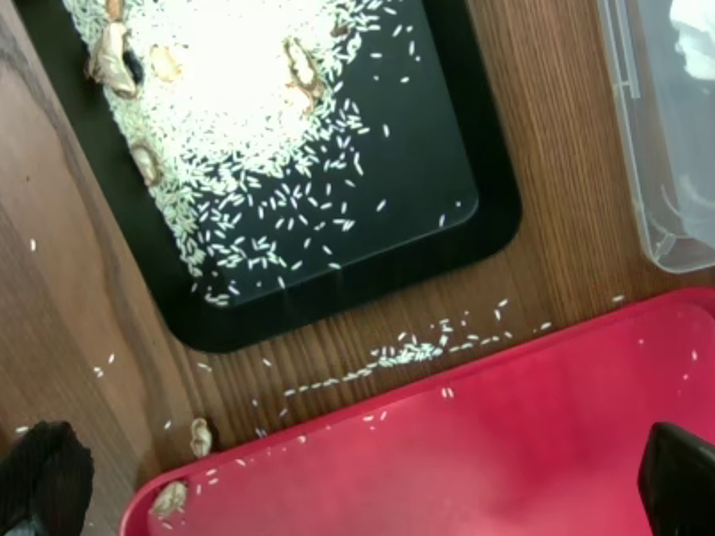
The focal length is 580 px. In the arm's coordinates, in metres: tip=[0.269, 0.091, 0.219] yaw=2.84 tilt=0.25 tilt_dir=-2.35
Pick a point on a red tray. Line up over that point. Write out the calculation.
Red tray: pixel (468, 471)
Where the gripper would land: (315, 212)
Error right in the image: about 0.097 m
Error up in the image: about -0.171 m
Image right, in the arm's axes = (cos(yaw), sin(yaw)) = (cos(2.84), sin(2.84)) = (-0.955, 0.297)
Image up, in the arm's axes = (-sin(yaw), cos(yaw)) = (-0.297, -0.955)
Move = error right * image right + error up * image up = 0.097 * (-0.955, 0.297) + (-0.171) * (-0.297, -0.955) = (-0.042, 0.192) m
Target = tip + move = (0.269, 0.091) + (-0.042, 0.192) = (0.227, 0.283) m
Length of the move = sqrt((-0.042)^2 + 0.192^2) = 0.197 m
Lined up before moving (within 0.02 m)? 0.197 >= 0.02, so no
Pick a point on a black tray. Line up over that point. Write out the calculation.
Black tray: pixel (438, 168)
Where the gripper would land: (315, 212)
Error right in the image: about 0.068 m
Error up in the image: about 0.024 m
Image right, in the arm's axes = (cos(yaw), sin(yaw)) = (cos(2.84), sin(2.84)) = (-0.955, 0.297)
Image up, in the arm's axes = (-sin(yaw), cos(yaw)) = (-0.297, -0.955)
Move = error right * image right + error up * image up = 0.068 * (-0.955, 0.297) + 0.024 * (-0.297, -0.955) = (-0.072, -0.003) m
Target = tip + move = (0.269, 0.091) + (-0.072, -0.003) = (0.197, 0.088) m
Length of the move = sqrt((-0.072)^2 + (-0.003)^2) = 0.072 m
Lined up before moving (within 0.02 m)? 0.072 >= 0.02, so no
